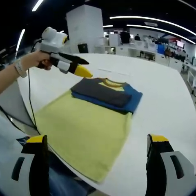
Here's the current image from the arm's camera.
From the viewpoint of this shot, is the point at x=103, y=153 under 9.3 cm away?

No.

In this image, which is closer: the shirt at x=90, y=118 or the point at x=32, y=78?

shirt at x=90, y=118

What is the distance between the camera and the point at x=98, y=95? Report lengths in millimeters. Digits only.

389

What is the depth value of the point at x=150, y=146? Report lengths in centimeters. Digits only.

7

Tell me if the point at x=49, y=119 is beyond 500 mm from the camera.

No.

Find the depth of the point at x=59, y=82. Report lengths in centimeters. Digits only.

54

